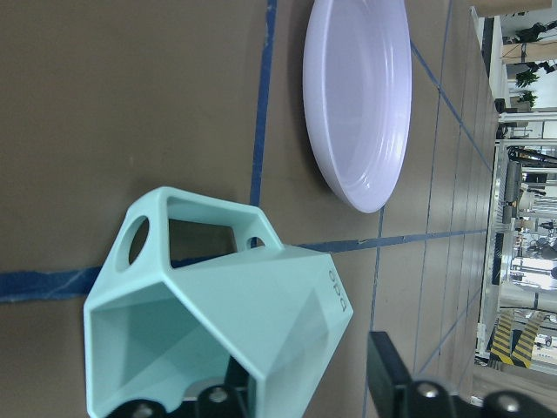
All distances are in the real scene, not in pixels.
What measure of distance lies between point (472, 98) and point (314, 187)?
862 millimetres

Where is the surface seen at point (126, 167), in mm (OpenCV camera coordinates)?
(-61, -17, 160)

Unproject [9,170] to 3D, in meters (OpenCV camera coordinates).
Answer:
(-0.083, -0.012, 0.123)

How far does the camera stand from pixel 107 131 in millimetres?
151

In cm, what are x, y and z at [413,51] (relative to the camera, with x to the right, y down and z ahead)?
(16.6, -19.8, 50.4)

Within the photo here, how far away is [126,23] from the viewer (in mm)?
154

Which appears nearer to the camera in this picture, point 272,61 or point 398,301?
point 272,61

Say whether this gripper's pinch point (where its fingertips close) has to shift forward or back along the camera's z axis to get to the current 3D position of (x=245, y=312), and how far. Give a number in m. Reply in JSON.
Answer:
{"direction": "back", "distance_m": 0.026}

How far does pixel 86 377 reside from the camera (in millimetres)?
152

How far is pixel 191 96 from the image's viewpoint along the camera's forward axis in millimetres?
186

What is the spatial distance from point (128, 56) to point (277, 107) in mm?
108

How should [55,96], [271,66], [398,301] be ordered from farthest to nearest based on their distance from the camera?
[398,301], [271,66], [55,96]

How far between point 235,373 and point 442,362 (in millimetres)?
947

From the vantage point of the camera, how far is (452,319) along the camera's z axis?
39.64 inches

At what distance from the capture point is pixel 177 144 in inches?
7.16

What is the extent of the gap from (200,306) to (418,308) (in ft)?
1.949

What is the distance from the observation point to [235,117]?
0.214 metres

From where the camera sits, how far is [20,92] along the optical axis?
0.124 meters

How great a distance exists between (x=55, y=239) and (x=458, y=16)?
81.0cm

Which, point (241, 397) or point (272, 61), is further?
point (272, 61)

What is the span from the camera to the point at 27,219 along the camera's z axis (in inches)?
5.09

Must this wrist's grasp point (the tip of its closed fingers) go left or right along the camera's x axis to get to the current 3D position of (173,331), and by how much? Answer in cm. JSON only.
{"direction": "left", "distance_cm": 6.2}

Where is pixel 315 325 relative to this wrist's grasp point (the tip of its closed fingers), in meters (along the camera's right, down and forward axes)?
(0.002, -0.011, 0.003)

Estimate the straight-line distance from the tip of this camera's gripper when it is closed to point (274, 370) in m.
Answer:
0.038

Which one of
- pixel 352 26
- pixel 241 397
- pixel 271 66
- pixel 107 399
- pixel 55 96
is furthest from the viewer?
pixel 352 26

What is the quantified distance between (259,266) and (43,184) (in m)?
0.081

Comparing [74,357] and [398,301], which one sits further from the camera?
[398,301]
